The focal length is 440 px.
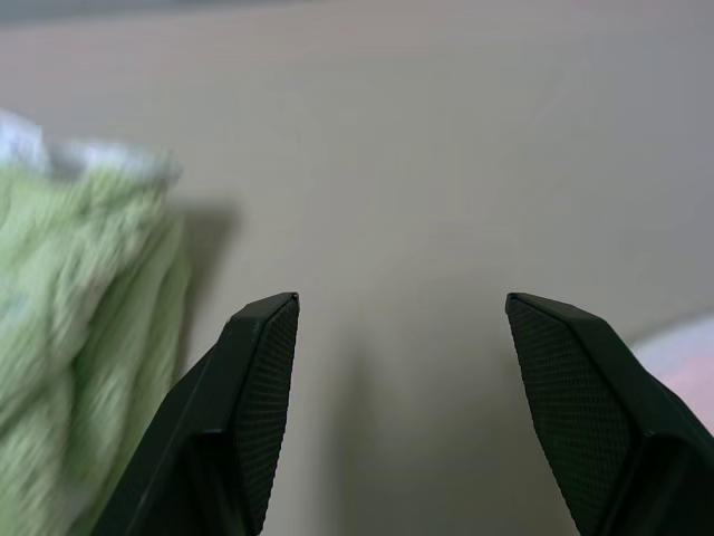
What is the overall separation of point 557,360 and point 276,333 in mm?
52

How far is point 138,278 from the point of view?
0.447ft

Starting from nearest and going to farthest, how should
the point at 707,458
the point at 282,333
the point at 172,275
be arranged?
1. the point at 707,458
2. the point at 282,333
3. the point at 172,275

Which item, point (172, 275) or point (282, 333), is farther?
point (172, 275)

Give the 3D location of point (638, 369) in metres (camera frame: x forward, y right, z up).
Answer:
(0.066, 0.043, -0.015)

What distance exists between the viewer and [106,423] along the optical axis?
11.8cm

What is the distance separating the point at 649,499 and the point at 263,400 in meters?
0.059

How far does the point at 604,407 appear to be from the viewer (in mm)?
65

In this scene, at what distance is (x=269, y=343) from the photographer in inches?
3.00

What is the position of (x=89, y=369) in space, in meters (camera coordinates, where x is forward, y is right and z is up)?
(0.120, -0.074, -0.027)

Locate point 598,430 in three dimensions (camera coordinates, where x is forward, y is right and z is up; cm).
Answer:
(6.7, 3.7, -2.5)

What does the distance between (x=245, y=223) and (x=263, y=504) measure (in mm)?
148

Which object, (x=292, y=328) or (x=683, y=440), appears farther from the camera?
(x=292, y=328)

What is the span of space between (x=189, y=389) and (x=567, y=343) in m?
0.063

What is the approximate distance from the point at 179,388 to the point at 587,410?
6.4 centimetres

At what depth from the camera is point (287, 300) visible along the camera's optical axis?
9.3cm

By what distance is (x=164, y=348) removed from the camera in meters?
0.151

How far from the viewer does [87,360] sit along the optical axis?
12.0 centimetres

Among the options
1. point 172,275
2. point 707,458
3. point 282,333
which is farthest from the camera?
point 172,275

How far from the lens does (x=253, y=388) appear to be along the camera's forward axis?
6.8 cm

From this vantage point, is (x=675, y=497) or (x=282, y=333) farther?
(x=282, y=333)

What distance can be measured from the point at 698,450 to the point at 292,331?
7.2 centimetres

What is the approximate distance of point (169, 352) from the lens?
152 millimetres
